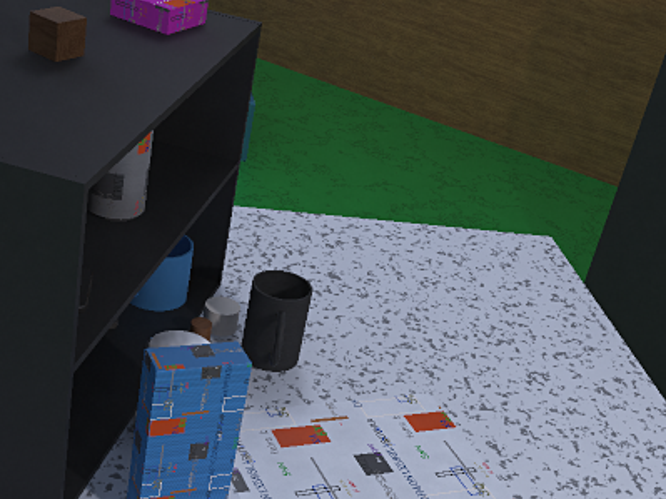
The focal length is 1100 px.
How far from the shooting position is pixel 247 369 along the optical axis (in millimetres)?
985

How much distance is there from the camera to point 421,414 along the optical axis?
1288 mm

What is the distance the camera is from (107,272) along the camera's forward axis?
1076 mm

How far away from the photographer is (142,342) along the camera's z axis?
129.4 cm

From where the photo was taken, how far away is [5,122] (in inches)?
36.09

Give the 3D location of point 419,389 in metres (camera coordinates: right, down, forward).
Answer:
(0.105, 0.171, 1.336)

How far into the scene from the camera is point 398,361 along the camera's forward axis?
4.541 ft

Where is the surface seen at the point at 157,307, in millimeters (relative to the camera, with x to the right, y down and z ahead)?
(-220, 73, 1362)

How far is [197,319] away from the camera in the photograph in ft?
4.347

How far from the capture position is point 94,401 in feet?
3.853

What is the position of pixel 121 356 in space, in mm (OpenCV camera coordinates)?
(-247, 124, 1261)

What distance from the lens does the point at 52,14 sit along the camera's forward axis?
107.0 cm
